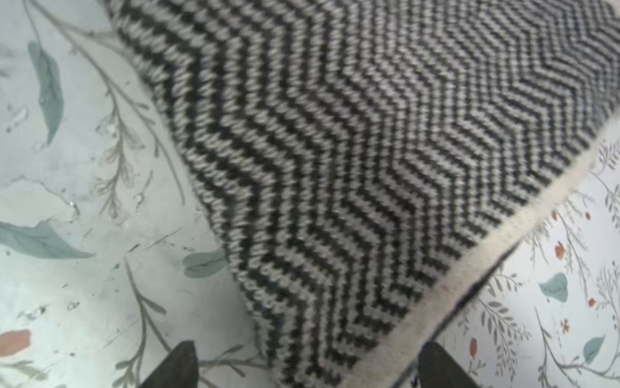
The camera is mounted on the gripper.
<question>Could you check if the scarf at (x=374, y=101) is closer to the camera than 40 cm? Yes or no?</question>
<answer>Yes.</answer>
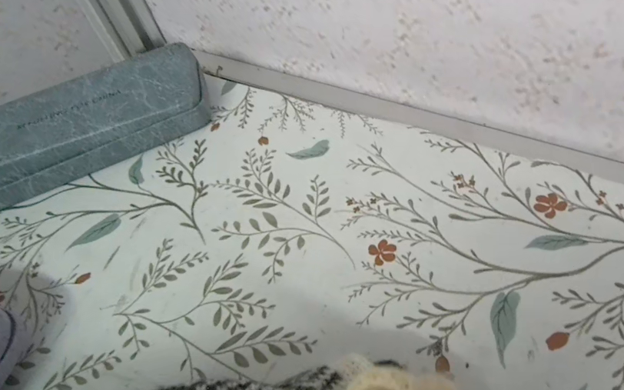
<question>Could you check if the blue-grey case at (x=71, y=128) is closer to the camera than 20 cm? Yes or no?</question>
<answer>No.</answer>
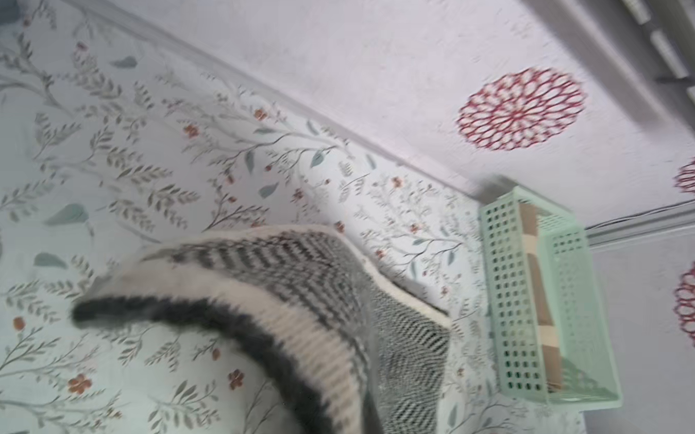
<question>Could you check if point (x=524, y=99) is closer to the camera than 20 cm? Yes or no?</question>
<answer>No.</answer>
